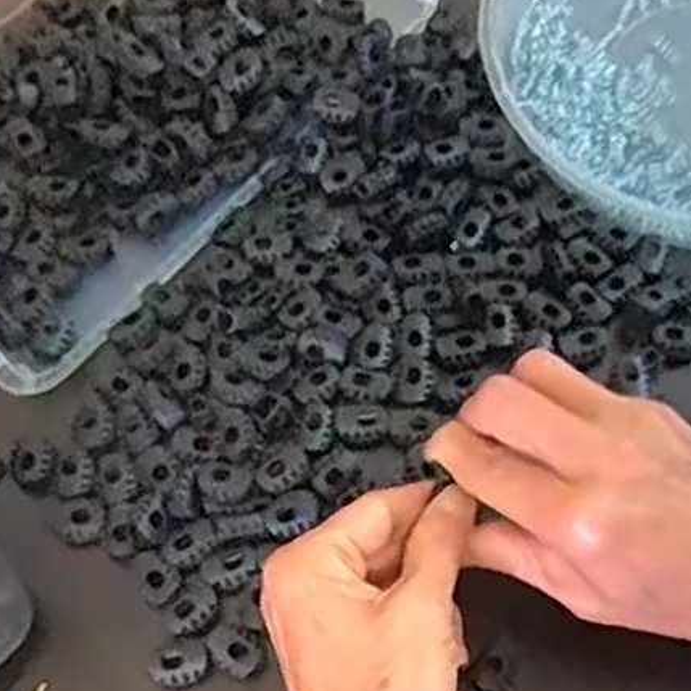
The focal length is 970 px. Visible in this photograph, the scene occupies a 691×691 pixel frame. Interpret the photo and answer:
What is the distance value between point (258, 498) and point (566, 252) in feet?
0.580

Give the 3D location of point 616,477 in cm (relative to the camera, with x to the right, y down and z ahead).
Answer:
(8.1, 3.9, 28.3)

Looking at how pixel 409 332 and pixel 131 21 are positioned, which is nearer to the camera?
pixel 409 332

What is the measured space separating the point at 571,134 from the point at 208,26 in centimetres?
17.7

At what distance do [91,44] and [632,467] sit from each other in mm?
336

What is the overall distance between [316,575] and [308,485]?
89mm

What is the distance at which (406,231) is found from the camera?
17.65 inches

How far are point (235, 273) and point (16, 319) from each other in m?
0.093

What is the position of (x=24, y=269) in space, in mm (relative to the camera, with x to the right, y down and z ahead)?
(-139, -31, 446)

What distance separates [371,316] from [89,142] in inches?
6.01

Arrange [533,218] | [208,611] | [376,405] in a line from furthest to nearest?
[533,218], [376,405], [208,611]

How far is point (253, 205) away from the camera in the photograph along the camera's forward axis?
1.525 feet

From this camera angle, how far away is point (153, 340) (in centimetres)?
43.0

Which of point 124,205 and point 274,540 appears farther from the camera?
point 124,205

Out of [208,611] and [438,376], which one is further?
[438,376]

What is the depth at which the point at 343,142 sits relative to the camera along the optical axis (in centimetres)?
47.7

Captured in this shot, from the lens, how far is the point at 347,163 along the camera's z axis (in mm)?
471

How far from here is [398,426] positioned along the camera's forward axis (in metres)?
0.401

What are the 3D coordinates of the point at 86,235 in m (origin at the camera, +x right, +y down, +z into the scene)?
(-0.114, -0.046, 0.451)

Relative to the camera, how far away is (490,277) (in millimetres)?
435

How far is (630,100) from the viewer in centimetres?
48.6

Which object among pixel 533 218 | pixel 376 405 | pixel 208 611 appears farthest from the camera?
pixel 533 218

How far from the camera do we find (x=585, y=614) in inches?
12.32
